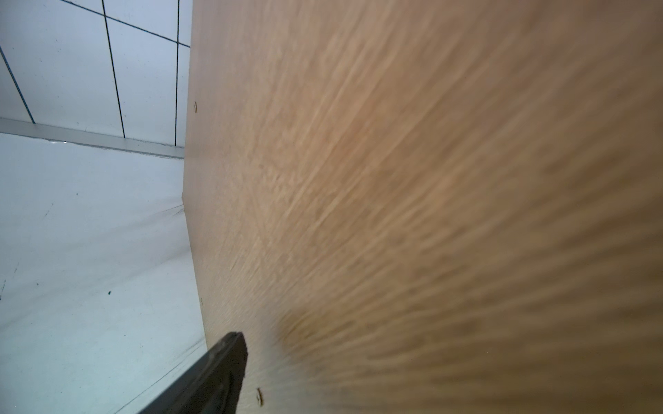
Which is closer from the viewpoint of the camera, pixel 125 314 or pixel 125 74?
pixel 125 314

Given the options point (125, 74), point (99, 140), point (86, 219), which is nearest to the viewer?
point (86, 219)

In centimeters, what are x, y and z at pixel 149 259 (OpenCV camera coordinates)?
(-21.0, 5.3, 25.5)

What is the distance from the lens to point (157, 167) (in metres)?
0.311

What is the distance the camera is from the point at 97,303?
8.54 inches

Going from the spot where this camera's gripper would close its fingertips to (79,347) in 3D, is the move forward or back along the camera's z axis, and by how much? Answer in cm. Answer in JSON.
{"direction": "forward", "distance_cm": 10.3}

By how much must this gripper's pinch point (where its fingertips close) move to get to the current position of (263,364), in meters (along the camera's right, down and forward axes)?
(-0.033, 0.013, 0.004)

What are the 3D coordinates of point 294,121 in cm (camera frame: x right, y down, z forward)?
(-1.2, -2.1, 6.1)

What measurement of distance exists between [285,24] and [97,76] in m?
0.342

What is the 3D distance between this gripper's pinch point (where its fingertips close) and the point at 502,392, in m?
0.073

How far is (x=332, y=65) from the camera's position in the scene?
48 millimetres

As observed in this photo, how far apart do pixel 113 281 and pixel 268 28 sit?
11.27 inches

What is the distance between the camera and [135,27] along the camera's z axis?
240 millimetres

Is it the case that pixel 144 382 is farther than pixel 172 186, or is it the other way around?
pixel 172 186

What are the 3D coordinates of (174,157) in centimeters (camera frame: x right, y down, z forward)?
(-24.0, -6.9, 33.7)

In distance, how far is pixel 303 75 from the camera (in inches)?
2.20

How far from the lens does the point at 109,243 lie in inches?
9.62

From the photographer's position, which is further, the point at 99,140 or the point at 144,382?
the point at 99,140

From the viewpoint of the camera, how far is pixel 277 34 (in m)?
0.064

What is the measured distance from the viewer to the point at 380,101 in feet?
0.138

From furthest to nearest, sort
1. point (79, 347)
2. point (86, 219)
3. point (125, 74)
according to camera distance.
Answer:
point (125, 74)
point (86, 219)
point (79, 347)

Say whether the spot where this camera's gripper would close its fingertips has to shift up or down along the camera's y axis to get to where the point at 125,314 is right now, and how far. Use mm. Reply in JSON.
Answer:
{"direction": "down", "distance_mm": 45}

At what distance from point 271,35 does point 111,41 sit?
0.304 meters

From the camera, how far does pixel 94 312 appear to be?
8.39 inches

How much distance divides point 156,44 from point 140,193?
0.160 m

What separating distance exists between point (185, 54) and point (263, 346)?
1.057 ft
